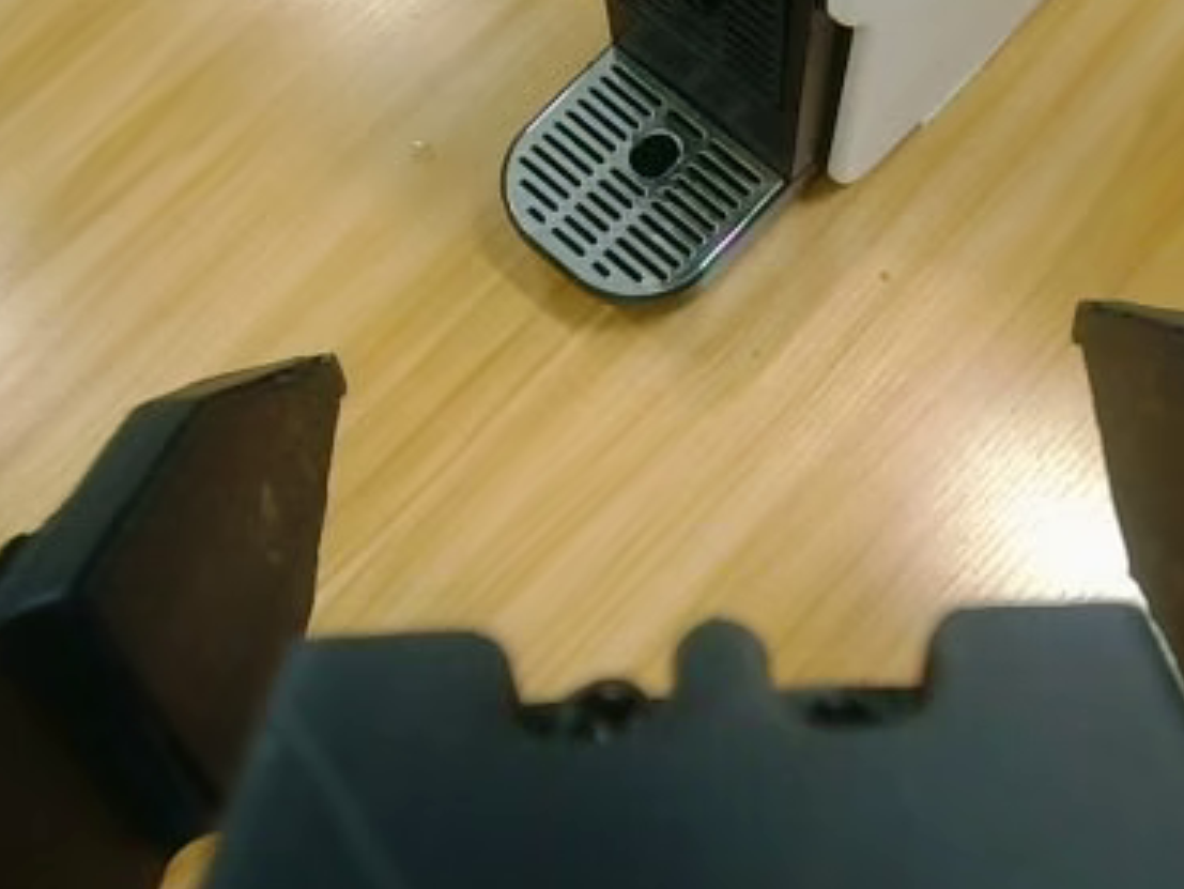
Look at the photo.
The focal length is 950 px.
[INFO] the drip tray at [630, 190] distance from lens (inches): 13
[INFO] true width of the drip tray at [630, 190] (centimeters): 8
